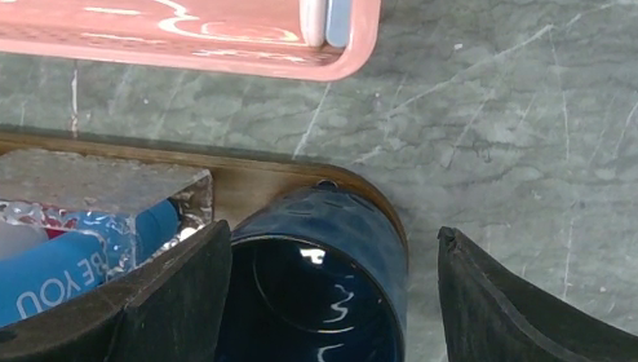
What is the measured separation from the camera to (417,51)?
0.287 metres

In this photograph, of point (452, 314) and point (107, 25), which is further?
point (107, 25)

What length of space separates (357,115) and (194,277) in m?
0.197

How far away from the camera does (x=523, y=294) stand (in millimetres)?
94

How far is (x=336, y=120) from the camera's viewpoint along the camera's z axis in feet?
0.994

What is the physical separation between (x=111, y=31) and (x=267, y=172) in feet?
0.391

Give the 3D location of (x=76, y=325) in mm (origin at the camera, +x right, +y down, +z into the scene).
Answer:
(-35, 21, 83)

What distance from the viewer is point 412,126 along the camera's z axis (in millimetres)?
296

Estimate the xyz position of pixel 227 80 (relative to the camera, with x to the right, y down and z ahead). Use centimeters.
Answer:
(-4.9, -5.5, 30.9)

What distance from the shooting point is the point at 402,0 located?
28.3cm

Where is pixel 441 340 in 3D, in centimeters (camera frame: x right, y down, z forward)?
(7.0, 9.1, 32.0)

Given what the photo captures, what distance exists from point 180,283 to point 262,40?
0.211m

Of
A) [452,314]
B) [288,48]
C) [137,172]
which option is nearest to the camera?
[452,314]

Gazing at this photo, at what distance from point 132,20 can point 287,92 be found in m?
0.094

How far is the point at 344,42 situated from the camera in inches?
10.68

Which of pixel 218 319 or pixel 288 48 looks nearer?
pixel 218 319

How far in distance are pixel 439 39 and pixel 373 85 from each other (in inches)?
1.64

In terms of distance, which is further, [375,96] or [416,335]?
[416,335]

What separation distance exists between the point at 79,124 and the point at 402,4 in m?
0.196

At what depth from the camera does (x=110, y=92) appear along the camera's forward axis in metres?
0.323

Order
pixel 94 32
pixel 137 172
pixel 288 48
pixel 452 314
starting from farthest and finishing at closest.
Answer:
pixel 94 32 > pixel 288 48 > pixel 137 172 > pixel 452 314

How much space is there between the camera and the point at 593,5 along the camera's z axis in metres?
0.266

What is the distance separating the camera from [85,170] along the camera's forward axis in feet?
0.883
